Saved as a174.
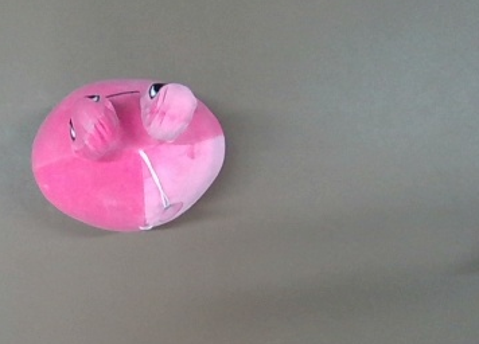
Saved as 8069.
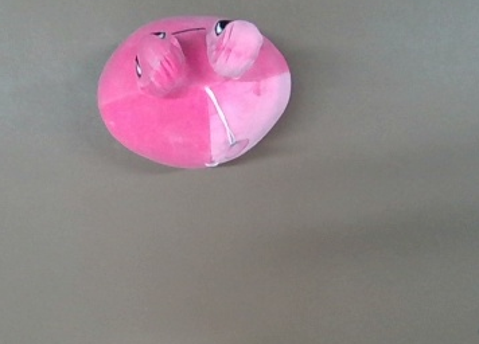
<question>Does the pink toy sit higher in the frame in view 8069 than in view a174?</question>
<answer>yes</answer>
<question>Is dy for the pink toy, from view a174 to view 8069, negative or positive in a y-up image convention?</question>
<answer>positive</answer>
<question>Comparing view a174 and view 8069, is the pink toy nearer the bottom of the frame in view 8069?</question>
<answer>no</answer>
